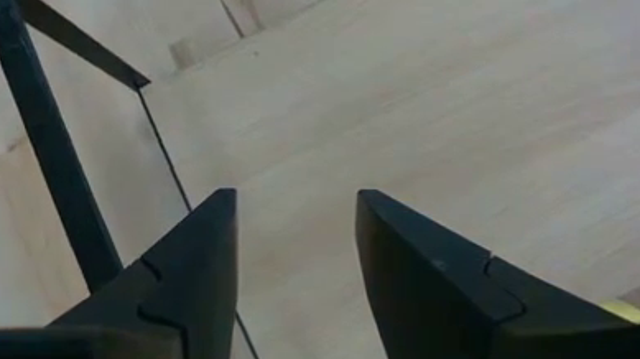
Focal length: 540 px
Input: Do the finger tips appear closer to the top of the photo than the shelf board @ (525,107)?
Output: No.
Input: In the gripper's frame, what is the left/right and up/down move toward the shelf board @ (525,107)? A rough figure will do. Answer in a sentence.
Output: In gripper coordinates, pointing the fingers straight at the shelf board @ (525,107) calls for a shift of 0.12 metres right and 0.03 metres down.
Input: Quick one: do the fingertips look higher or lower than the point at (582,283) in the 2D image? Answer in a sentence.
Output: The fingertips are higher in the 2D image.
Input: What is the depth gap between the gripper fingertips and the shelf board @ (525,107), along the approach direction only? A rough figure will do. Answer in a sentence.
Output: For the fingertips to be even with the shelf board @ (525,107), the arm must advance 0.16 metres.
